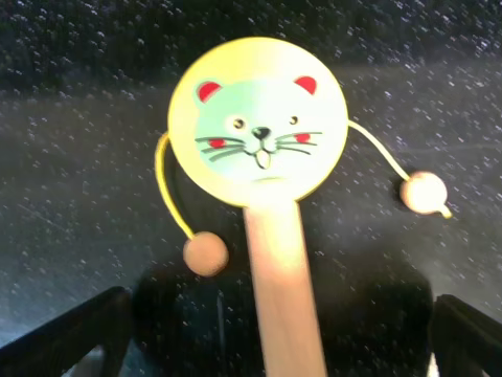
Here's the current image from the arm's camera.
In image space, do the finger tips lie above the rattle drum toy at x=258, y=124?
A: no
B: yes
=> A
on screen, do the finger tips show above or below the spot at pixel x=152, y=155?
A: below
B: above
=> A
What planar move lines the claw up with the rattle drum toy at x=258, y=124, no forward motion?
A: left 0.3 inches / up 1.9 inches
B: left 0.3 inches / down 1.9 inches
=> A
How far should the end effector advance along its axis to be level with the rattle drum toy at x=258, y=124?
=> 0.5 inches
